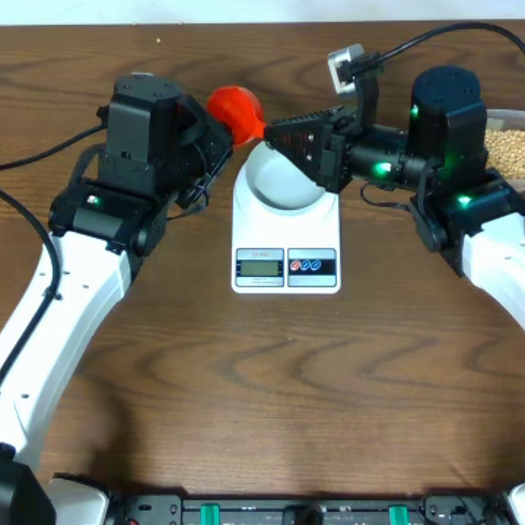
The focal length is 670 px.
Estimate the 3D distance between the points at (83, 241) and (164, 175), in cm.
12.3
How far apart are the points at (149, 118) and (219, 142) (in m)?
0.132
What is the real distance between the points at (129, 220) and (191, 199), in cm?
18.3
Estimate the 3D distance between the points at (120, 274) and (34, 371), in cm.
10.5
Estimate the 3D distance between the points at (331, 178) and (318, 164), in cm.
3.0
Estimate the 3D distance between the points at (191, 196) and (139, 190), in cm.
13.6
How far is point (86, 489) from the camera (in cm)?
69.1
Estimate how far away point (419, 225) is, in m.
0.619
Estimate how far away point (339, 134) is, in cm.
63.4
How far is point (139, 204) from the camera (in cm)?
54.1
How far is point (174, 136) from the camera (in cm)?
58.1
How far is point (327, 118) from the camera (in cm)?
65.9
